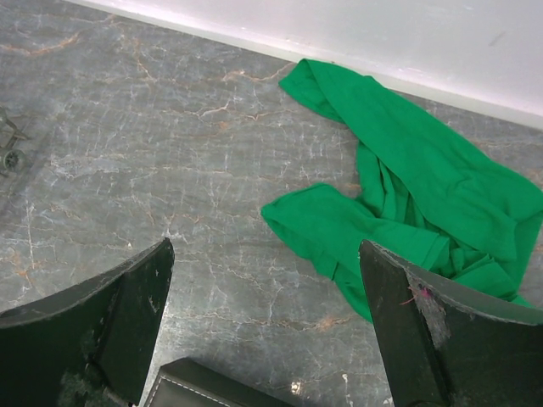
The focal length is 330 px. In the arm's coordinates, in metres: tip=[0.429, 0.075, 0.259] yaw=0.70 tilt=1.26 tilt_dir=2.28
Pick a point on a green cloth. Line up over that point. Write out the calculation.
Green cloth: at (436, 203)
Going straight down, the gripper lands at: (271, 304)
Error right in the picture ~ 0.195 m
Error up in the picture ~ 0.112 m
Picture right, in the arm's axes = (cos(yaw), sin(yaw)) = (cos(0.70), sin(0.70)) = (0.765, 0.644)
Picture up, in the arm's axes = (-sin(yaw), cos(yaw)) = (-0.644, 0.765)
Move = error right * picture right + error up * picture up = 0.195 * (0.765, 0.644) + 0.112 * (-0.644, 0.765) = (0.077, 0.211) m
Target = tip + move = (0.429, 0.075) + (0.077, 0.211) = (0.506, 0.286) m
Length of the move = sqrt(0.077**2 + 0.211**2) = 0.225 m
Already lined up (within 0.02 m)? 0.225 >= 0.02, so no
